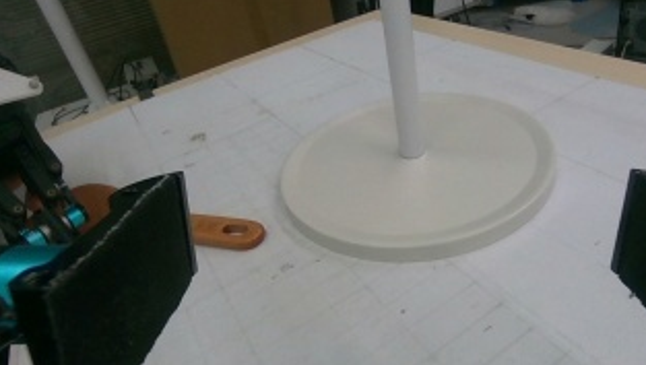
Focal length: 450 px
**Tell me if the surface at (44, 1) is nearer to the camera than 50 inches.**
No.

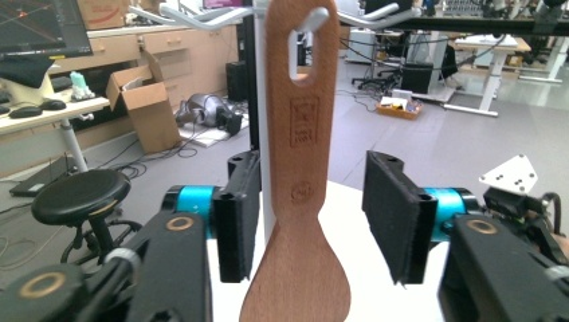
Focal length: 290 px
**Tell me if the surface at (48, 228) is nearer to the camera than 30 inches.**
No.

